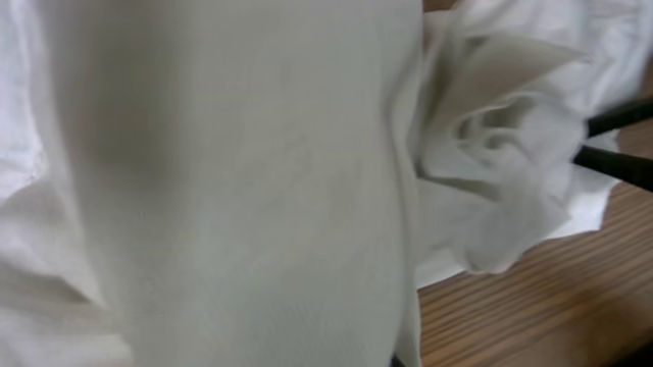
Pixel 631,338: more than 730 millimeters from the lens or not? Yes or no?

No

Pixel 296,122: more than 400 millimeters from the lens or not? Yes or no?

No

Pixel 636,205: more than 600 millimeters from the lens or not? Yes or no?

No

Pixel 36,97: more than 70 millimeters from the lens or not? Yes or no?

Yes

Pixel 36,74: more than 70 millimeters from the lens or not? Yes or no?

Yes

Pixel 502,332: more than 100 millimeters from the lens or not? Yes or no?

Yes

